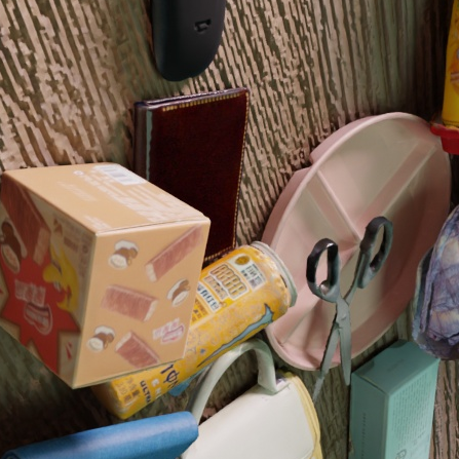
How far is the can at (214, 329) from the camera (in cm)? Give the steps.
Edge pixels: (99, 401), (283, 262)
Physical size ≈ 15.6 cm
Size in pixels = √((283 - 99)² + (401 - 262)²) = 231 px
Focal length ≈ 940 px
Depth = focal length × physical size / size in pixels = 940 × 15.6 / 231 = 63.5 cm
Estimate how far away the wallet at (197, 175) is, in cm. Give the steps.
Edge pixels: (213, 91), (208, 261)
Physical size ≈ 11.3 cm
Size in pixels = √((213 - 208)² + (261 - 91)²) = 170 px
Depth = focal length × physical size / size in pixels = 940 × 11.3 / 170 = 62.5 cm
